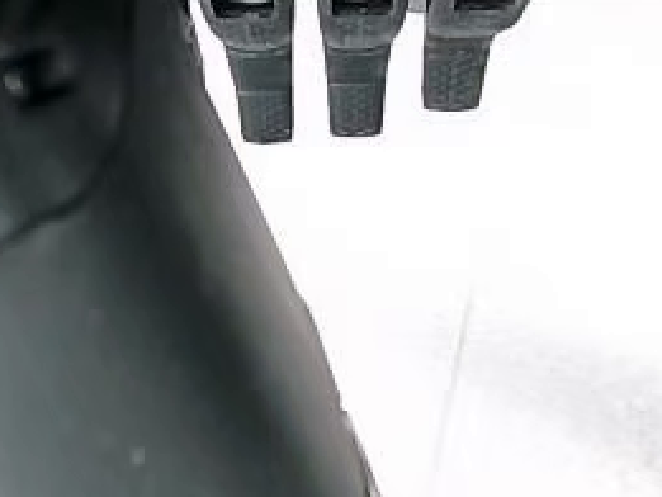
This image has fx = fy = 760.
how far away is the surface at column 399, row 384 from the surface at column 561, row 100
around 0.292 m
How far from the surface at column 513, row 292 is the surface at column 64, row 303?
around 0.617 m
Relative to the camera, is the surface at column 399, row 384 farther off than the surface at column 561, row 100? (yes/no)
yes
